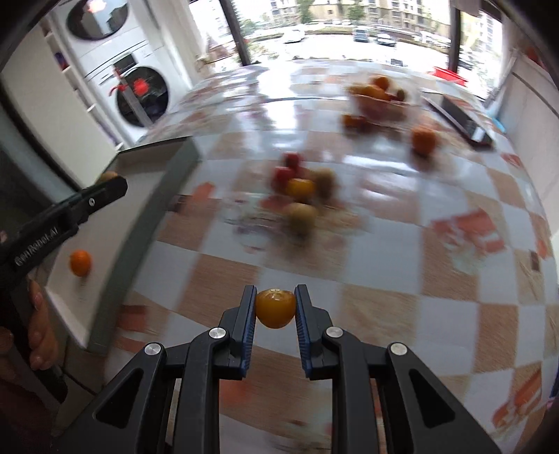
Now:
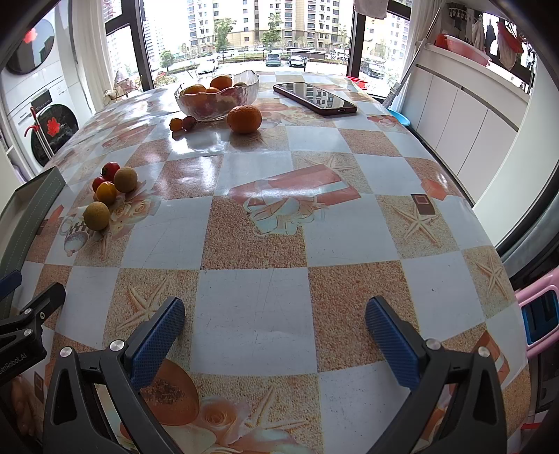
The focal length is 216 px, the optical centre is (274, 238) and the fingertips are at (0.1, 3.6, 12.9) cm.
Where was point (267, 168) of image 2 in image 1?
[450, 204]
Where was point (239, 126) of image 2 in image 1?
[420, 147]
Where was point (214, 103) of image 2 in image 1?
[385, 110]
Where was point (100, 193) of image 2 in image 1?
[296, 191]
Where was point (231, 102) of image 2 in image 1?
[401, 113]
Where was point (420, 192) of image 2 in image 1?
[534, 250]
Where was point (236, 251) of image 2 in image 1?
[441, 283]
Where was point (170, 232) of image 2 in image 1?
[390, 255]
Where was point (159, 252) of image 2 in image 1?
[378, 272]
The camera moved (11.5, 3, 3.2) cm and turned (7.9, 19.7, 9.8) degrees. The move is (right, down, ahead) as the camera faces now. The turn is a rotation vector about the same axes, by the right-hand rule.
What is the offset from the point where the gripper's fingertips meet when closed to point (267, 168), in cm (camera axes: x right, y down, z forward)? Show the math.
Match in image 1: (450, 204)
Lens distortion: too large to triangulate
Depth ≈ 18.6 cm
Right of the camera ≈ -0.6 cm
Down from the camera ≈ -6.3 cm
From the fingertips = (right, down, depth) - fingertips = (-0.6, -6.3, 18.6) - (0.1, 3.6, 12.9) = (-0.7, -9.9, 5.7) cm
Between the fingers? no
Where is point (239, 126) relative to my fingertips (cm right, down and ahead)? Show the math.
Match in image 1: (420, 147)
Lens distortion: too large to triangulate
Depth ≈ 21.5 cm
Right of the camera ≈ -3.9 cm
Down from the camera ≈ -12.5 cm
From the fingertips = (right, down, depth) - fingertips = (-3.9, -12.5, 21.5) - (0.1, 3.6, 12.9) = (-4.0, -16.1, 8.6) cm
Between the fingers? no
